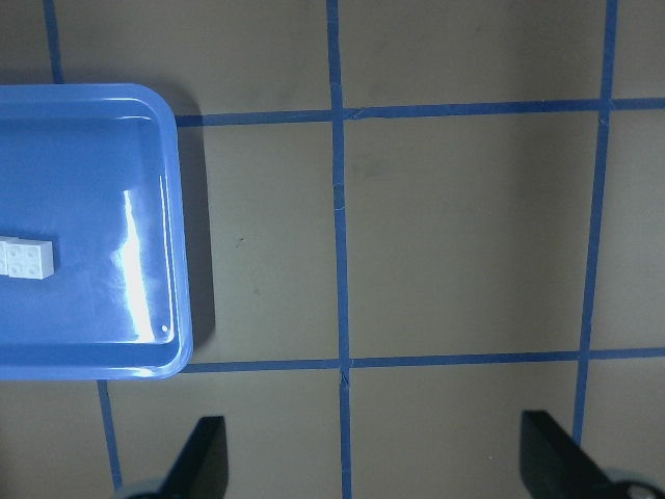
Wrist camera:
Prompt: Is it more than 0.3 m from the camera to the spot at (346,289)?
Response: Yes

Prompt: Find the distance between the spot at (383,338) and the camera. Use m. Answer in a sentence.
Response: Along the camera's viewing axis, the spot at (383,338) is 0.475 m out.

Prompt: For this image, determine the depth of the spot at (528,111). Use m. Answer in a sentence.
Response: The spot at (528,111) sits 0.427 m from the camera.

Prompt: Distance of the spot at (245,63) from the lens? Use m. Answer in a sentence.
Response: The camera is separated from the spot at (245,63) by 0.419 m.

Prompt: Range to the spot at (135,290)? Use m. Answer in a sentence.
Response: The spot at (135,290) has a depth from the camera of 0.465 m.

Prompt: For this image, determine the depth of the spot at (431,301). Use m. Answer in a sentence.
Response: The camera sees the spot at (431,301) at a depth of 0.466 m.

